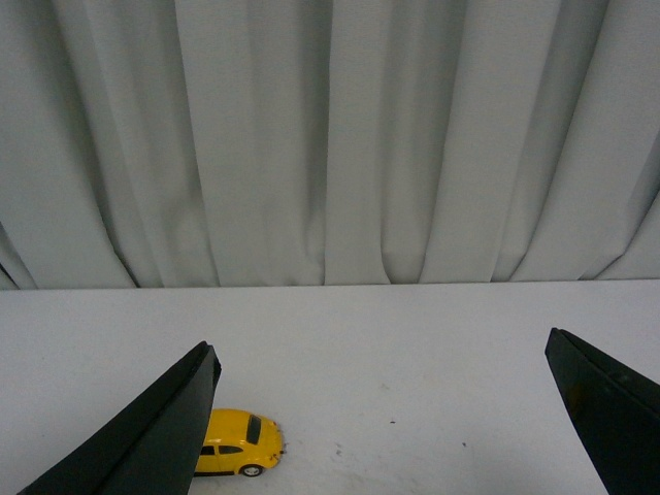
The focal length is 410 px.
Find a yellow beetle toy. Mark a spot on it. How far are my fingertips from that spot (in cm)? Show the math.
Where the fingertips would meet: at (362, 344), depth ≈ 10.0 cm
Yellow beetle toy: at (239, 443), depth ≈ 32.4 cm
Ahead = object depth - fingertip depth = 32.4 - 10.0 = 22.4 cm
Right of the fingertips ≈ -8.0 cm
Down from the fingertips ≈ 13.0 cm
Total distance = √(ahead² + right² + down²) = √(22.4² + (-8.0)² + 13.0²) = 27.1 cm
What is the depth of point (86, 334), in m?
0.497
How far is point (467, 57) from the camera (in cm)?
37.9
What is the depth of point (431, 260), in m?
0.533
